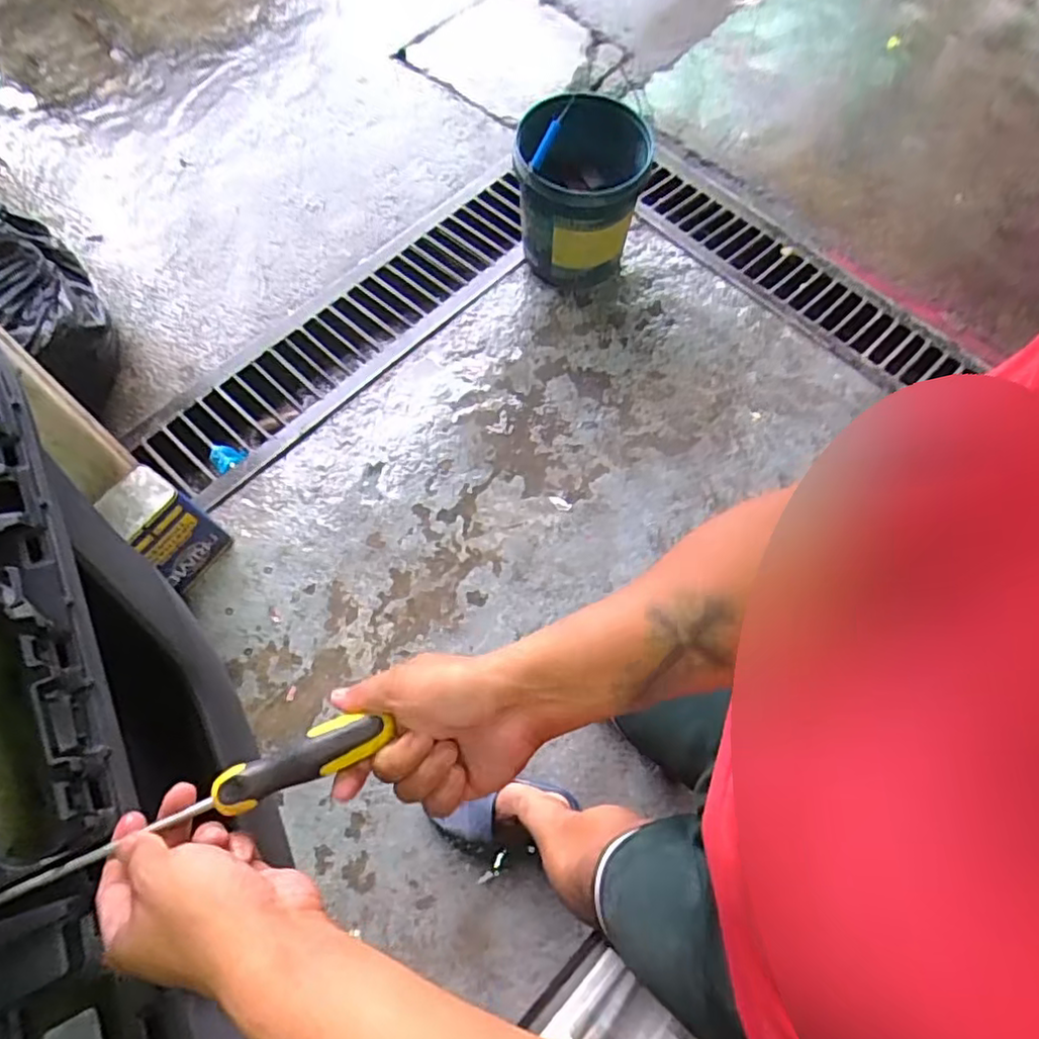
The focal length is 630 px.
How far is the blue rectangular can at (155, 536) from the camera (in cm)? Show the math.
Endpoints: (119, 481), (207, 567)
Actual size ≈ 24.6 cm
Size in pixels = √((207 - 119)² + (567 - 481)²) = 123 px
Depth = focal length · actual size / size in pixels = 630 · 24.6 / 123 = 126.0 cm
